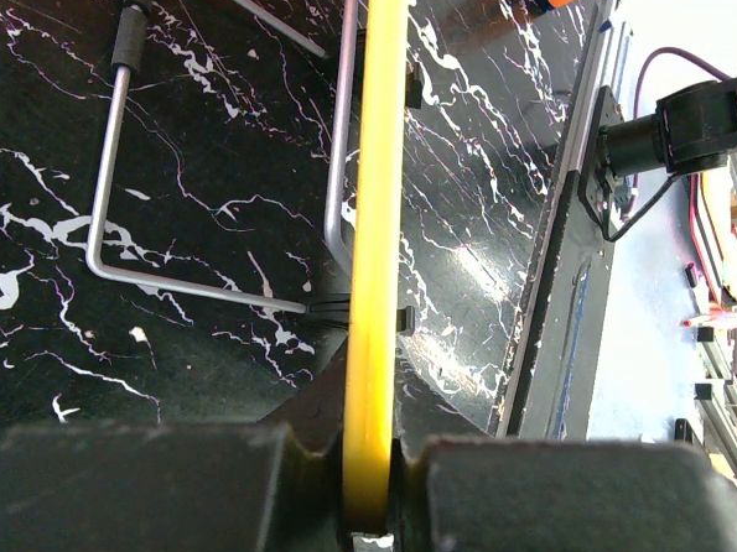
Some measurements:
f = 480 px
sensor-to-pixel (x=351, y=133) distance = 30.1 cm
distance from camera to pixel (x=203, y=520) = 3.1 cm
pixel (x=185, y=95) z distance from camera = 22.8 cm
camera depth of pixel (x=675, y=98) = 49.7 cm
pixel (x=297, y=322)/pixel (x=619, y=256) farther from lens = pixel (x=619, y=256)
